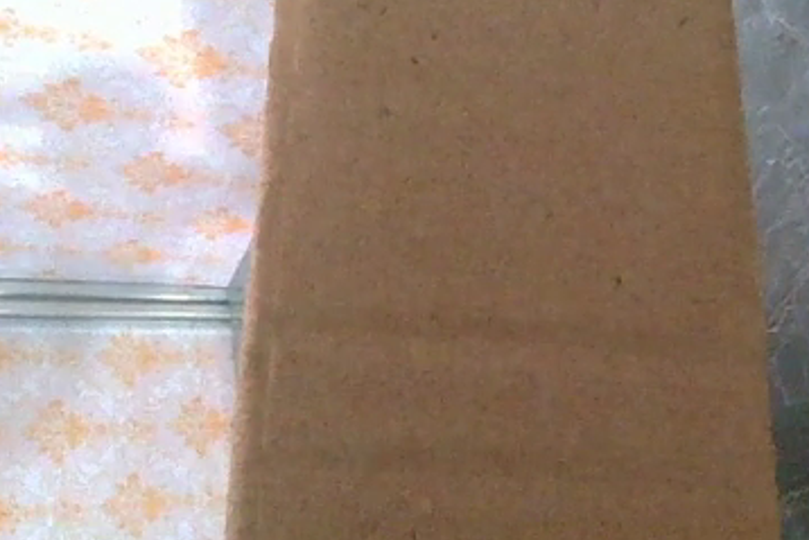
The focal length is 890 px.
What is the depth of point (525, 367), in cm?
8.2
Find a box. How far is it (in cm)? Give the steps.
Position in the image: (511, 405)
Edge pixels: (245, 359), (764, 359)
Size in the image = 764 − 245 = 519 px
Physical size ≈ 5.0 cm
Distance from the camera = focal length × physical size ÷ size in the image = 890 × 5.0 ÷ 519 = 8.6 cm
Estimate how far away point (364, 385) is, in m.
0.077
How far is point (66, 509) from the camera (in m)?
0.773
